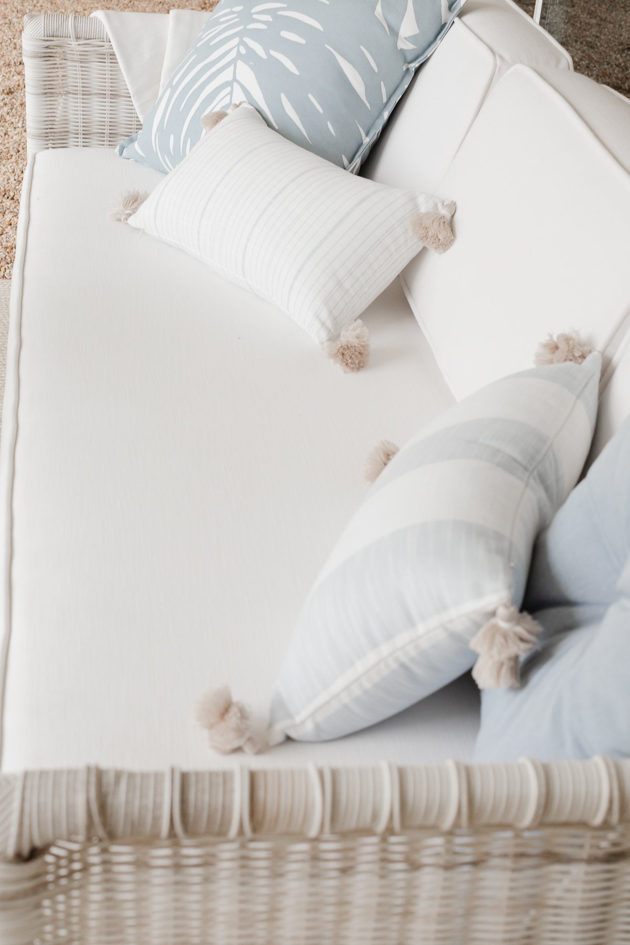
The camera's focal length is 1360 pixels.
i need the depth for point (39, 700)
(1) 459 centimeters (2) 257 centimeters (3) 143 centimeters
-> 3
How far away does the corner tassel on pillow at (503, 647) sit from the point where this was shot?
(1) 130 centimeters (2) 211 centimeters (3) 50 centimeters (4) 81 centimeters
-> 1
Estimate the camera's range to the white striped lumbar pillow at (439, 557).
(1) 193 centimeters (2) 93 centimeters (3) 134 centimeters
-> 3
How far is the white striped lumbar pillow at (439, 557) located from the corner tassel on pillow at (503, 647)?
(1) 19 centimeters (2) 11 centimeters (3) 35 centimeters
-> 2
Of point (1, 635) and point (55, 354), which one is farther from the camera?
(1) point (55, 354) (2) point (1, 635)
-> 1
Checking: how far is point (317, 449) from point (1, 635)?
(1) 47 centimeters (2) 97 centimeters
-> 1
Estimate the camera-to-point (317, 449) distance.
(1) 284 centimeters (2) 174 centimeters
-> 2
